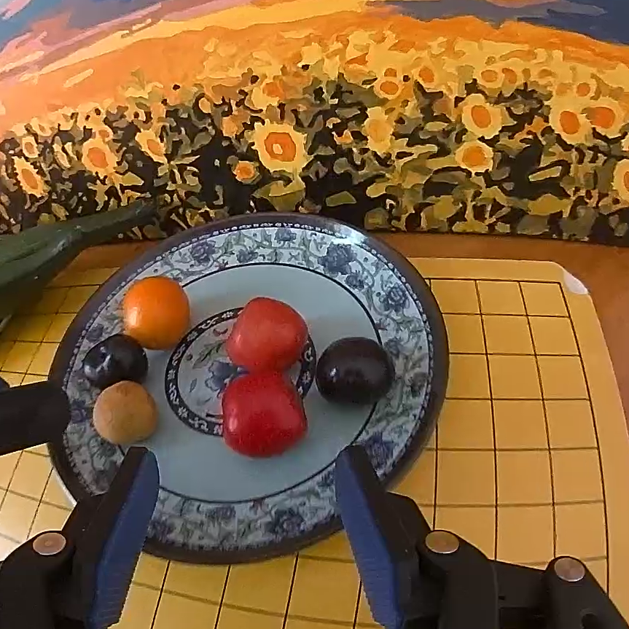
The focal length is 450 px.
Which of the red fruit at (x=266, y=419) or the small orange at (x=157, y=310) could be slid right, as the camera sees it, without getting any closer to the other? Answer: The red fruit.
If the robot pushed the sunflower painting sideways toward the small orange at (x=157, y=310), would it push to the right or left, as seen by the camera? Answer: Left.
Listing them left to right as the camera sees them, which should I name first, the sunflower painting or the red fruit at (x=266, y=419)? Answer: The red fruit.
With a dark bar growing down from the image's top, would the red fruit at (x=266, y=419) stay uncovered longer than the sunflower painting? Answer: Yes.
